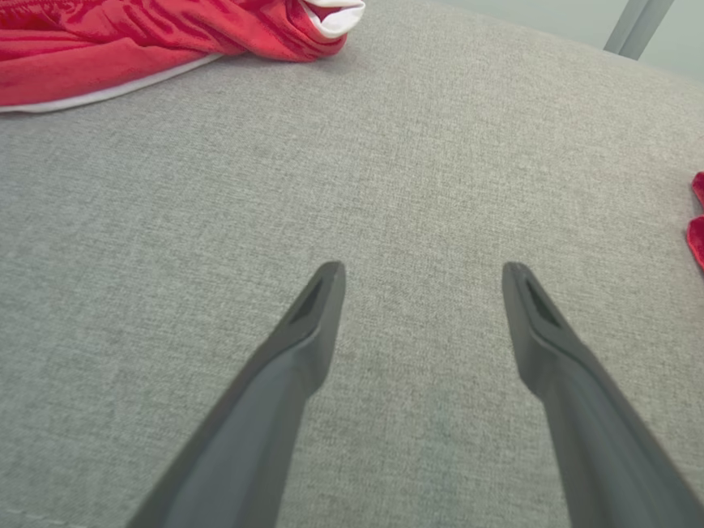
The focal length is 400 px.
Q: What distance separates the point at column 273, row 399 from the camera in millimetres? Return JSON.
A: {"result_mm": 72}
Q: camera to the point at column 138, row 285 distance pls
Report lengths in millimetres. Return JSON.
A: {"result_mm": 153}
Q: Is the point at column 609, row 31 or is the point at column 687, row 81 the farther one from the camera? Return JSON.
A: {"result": "point at column 609, row 31"}
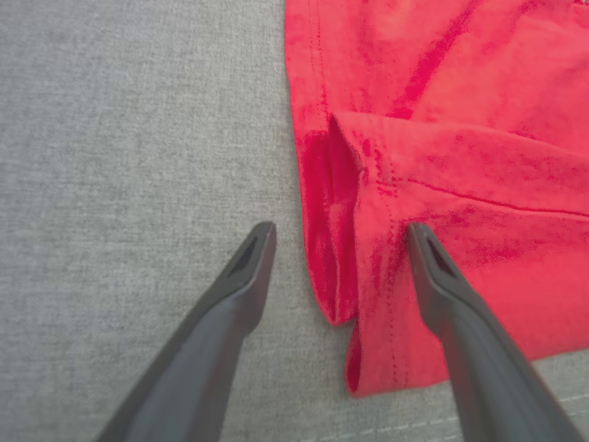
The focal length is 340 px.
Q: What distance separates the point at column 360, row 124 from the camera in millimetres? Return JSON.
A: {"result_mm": 123}
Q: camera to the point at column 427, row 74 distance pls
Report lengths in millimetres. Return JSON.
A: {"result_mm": 157}
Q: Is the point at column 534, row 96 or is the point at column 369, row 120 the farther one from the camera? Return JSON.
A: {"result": "point at column 534, row 96"}
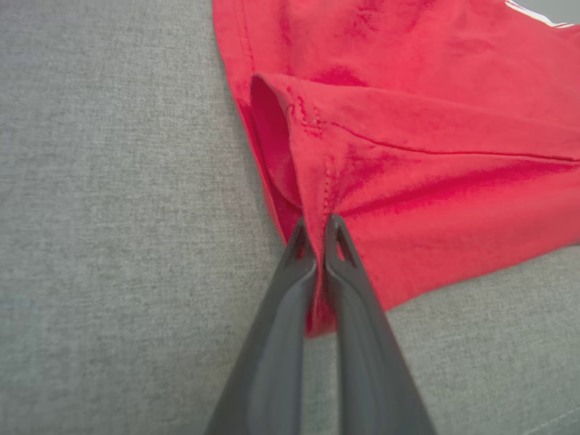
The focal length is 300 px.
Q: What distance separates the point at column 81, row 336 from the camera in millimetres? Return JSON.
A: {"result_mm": 89}
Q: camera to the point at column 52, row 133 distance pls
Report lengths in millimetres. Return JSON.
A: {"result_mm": 109}
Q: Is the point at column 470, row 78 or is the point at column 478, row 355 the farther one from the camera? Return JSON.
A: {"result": "point at column 470, row 78"}
